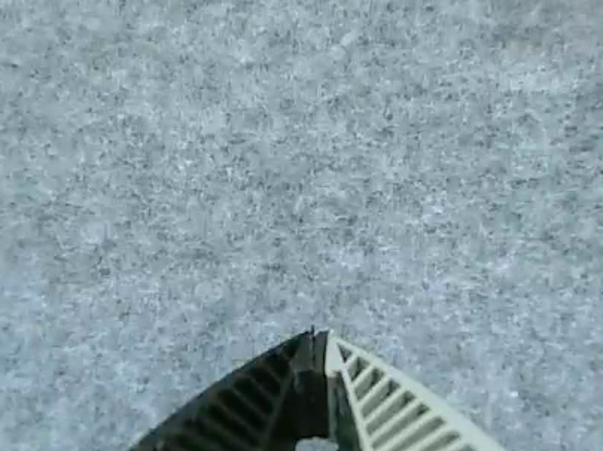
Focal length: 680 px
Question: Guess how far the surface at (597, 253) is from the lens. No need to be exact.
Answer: The depth is 5 inches.

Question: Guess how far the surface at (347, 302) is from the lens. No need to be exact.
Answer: The depth is 5 inches.

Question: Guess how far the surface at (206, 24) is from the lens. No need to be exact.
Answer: The depth is 5 inches.

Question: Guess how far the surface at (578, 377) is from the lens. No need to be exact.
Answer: The depth is 5 inches.

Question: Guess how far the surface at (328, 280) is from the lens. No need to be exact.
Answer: The depth is 5 inches.

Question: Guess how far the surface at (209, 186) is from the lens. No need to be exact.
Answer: The depth is 5 inches.

